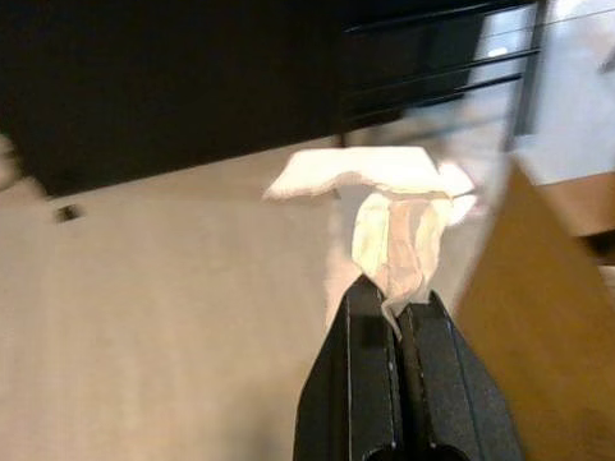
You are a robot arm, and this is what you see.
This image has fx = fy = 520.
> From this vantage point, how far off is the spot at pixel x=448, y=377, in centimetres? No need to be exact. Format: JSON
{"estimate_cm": 7}
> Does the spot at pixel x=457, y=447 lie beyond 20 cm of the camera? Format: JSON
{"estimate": false}
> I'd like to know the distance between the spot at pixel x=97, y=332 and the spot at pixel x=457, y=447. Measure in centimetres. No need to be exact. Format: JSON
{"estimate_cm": 91}
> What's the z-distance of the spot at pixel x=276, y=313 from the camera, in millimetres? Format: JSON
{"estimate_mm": 897}
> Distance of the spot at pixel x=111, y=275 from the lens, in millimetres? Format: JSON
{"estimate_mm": 947}
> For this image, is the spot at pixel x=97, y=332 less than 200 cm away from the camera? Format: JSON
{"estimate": true}
